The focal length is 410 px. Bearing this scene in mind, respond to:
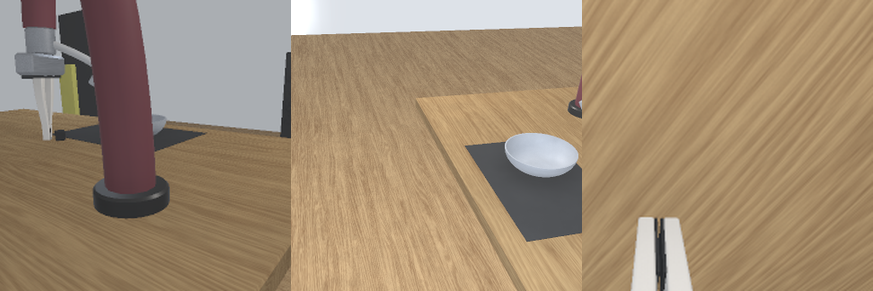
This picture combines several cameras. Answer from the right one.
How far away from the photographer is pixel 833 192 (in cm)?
17.6

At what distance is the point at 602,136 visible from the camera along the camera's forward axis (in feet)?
0.450

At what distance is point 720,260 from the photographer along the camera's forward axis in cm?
18.8

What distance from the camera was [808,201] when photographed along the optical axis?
17.6 centimetres

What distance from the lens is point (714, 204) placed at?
16.6 cm

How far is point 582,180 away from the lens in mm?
146

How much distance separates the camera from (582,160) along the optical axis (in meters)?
0.141

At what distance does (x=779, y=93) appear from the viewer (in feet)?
0.467

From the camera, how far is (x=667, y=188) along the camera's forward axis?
0.512 ft
